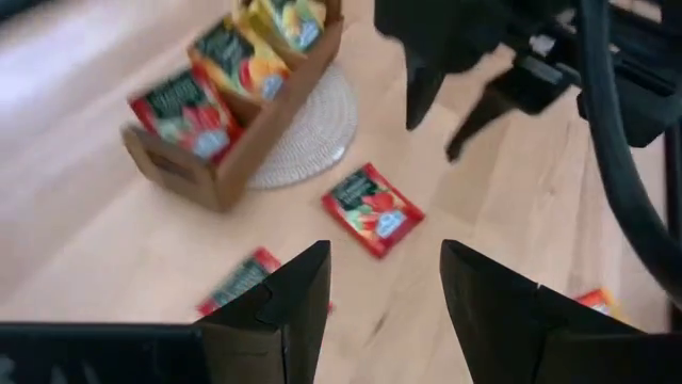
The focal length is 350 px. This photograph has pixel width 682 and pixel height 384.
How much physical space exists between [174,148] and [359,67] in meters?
0.254

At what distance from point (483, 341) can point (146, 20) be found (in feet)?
1.572

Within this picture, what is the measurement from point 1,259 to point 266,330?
11.76 inches

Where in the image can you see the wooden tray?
[230,160]

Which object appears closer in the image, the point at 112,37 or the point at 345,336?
the point at 345,336

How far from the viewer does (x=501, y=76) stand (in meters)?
0.170

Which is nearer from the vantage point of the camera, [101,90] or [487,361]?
[487,361]

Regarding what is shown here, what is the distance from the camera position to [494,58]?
466 mm

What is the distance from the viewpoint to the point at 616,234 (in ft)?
1.128

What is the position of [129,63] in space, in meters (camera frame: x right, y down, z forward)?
(-0.227, -0.140, 0.362)

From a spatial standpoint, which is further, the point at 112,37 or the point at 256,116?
the point at 112,37

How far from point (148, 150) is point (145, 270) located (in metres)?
0.090

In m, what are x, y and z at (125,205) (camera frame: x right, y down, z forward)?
(-0.180, 0.008, 0.282)

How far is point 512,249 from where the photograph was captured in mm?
315

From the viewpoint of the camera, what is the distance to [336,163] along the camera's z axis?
33.5cm

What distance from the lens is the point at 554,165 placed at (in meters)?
0.379

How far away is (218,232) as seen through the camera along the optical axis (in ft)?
0.925

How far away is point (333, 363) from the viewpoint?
245 mm
